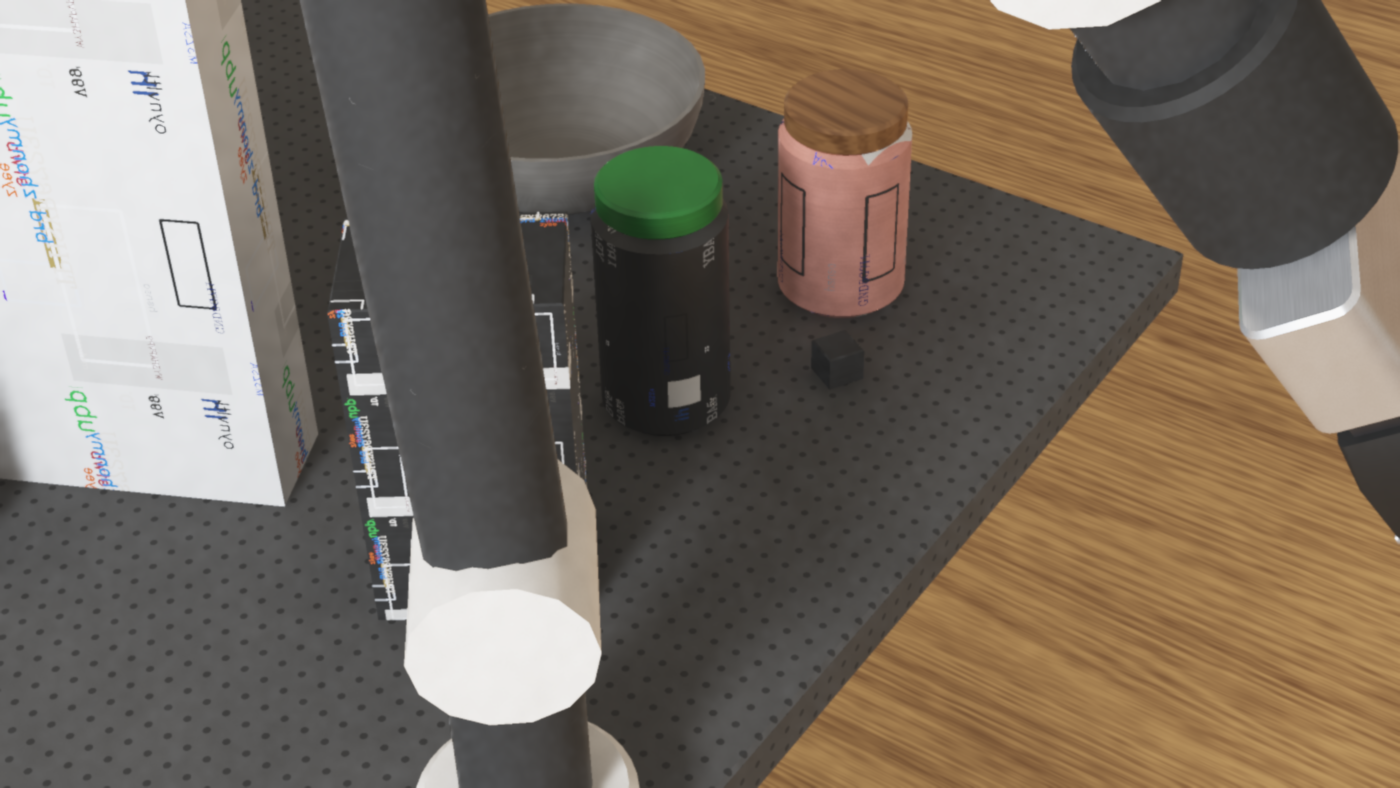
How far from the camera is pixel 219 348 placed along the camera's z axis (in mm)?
945

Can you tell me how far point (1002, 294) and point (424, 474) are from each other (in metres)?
0.512

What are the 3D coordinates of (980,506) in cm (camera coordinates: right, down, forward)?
(13.7, 5.5, 101.6)

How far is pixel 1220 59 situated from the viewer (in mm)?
571

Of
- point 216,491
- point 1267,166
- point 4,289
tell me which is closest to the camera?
point 1267,166

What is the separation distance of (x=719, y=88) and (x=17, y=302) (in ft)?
7.146

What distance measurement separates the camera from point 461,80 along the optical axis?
596 millimetres

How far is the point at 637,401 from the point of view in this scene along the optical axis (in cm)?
102.1

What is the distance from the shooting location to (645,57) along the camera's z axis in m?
1.240

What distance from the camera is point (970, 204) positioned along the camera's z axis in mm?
1191

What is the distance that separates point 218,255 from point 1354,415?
0.498m

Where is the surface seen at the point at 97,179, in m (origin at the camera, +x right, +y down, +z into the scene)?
(-0.259, -0.092, 0.894)

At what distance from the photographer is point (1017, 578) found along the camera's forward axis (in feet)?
7.422

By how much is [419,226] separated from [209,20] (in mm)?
286

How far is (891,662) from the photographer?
217.0 cm

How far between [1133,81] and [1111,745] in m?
1.586

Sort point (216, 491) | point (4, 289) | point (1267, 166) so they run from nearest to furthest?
1. point (1267, 166)
2. point (4, 289)
3. point (216, 491)

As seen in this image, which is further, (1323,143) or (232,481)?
(232,481)

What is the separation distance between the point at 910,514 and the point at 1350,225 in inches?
16.04

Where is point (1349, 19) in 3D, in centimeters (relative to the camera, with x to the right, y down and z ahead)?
(99.2, -57.2, 318.0)

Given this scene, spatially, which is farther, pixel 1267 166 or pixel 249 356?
pixel 249 356

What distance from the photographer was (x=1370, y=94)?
604 mm
